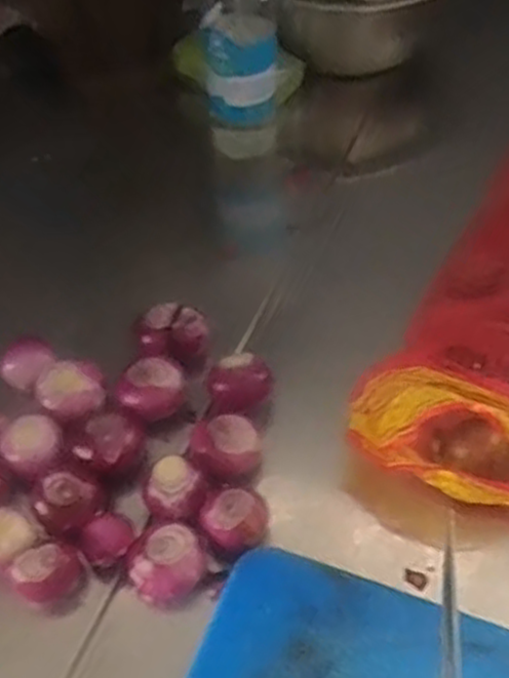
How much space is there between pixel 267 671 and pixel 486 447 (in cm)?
22.0

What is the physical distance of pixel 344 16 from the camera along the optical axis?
839 mm

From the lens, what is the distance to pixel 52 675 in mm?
536

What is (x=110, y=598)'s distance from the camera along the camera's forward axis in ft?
1.849

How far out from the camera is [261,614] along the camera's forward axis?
521 mm

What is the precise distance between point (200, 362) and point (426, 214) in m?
0.428

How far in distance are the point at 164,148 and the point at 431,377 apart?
44.5cm

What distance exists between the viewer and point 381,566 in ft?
1.856

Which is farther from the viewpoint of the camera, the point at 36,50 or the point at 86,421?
the point at 36,50

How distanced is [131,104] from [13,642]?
1.772 feet

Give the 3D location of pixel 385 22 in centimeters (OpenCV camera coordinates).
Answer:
(13.6, -32.3, 86.1)

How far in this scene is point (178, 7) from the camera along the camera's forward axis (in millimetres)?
847

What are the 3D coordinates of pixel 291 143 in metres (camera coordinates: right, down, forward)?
(0.043, -0.215, 0.924)

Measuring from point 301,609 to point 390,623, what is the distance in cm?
6.1

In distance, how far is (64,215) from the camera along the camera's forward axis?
2.968 feet

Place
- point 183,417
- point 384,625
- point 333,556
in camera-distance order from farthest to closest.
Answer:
point 183,417, point 333,556, point 384,625

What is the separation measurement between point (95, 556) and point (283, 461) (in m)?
0.408

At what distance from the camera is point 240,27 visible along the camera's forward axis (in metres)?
0.724

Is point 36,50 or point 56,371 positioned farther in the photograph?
point 36,50

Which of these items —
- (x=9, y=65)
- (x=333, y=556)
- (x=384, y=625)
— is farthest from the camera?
(x=9, y=65)

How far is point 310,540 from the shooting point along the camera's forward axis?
1.898 ft

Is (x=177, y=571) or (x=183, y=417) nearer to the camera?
(x=177, y=571)

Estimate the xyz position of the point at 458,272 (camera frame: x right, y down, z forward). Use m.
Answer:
(0.172, -0.056, 0.678)
